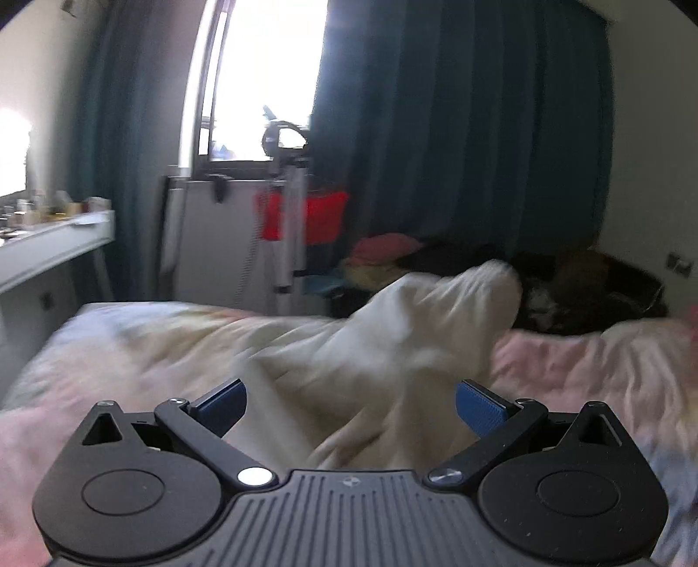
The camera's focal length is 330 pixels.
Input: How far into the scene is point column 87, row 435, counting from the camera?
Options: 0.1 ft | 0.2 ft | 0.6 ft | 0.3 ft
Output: 0.2 ft
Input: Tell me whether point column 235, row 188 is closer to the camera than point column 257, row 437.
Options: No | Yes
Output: No
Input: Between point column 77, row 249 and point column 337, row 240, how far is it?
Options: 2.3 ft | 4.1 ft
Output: 4.1 ft
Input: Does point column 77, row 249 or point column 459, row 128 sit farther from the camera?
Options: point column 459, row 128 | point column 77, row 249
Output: point column 459, row 128
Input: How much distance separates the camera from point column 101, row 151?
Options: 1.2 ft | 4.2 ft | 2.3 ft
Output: 4.2 ft
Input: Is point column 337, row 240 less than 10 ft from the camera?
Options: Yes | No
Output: Yes
